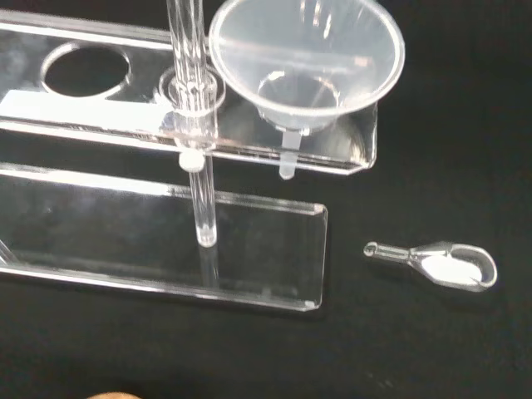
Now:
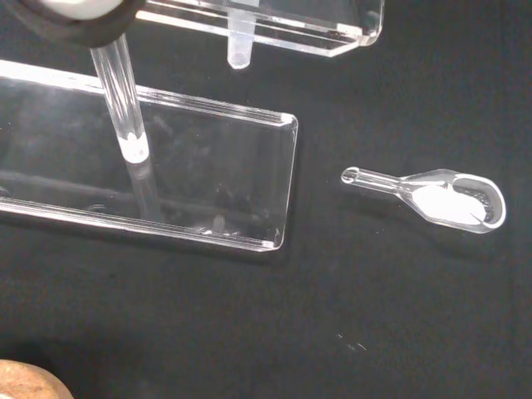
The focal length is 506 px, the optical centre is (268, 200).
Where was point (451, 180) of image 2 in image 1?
[450, 250]
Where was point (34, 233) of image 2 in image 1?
[135, 302]
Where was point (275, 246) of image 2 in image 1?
[315, 305]
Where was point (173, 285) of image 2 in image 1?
[239, 338]
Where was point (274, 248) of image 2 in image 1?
[315, 307]
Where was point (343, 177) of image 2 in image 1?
[365, 250]
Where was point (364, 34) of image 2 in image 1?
[366, 162]
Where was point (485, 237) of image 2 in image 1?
[482, 294]
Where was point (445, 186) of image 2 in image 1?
[445, 255]
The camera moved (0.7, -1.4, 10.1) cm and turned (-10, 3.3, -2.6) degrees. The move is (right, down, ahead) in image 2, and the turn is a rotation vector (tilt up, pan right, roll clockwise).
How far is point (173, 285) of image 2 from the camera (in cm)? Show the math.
In image 1: (239, 338)
Lens distortion: small
With the camera's turn undone = (239, 338) rotated by (10, -3.3, 2.6) degrees = (207, 245)
Disparity in y = 245 - 285 = -40 px
Pixels from centre = 245 - 200 = 45 px
Depth = (focal length * move down - pixels from centre * move ahead) / disparity = (506 * (-1.4) - 45 * 10.1) / (-40) = (-708.4 - 454.5) / (-40) = -1162.9 / (-40) = 29.1 cm
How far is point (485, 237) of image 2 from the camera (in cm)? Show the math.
In image 1: (482, 294)
Lens distortion: small
With the camera's turn undone = (482, 294) rotated by (10, -3.3, 2.6) degrees = (443, 212)
Disparity in x = 443 - 485 = -42 px
Pixels from centre = 443 - 268 = 175 px
Depth = (focal length * move right - pixels from centre * move ahead) / disparity = (506 * 0.7 - 175 * 10.1) / (-42) = (354.2 - 1767.5) / (-42) = -1413.3 / (-42) = 33.6 cm
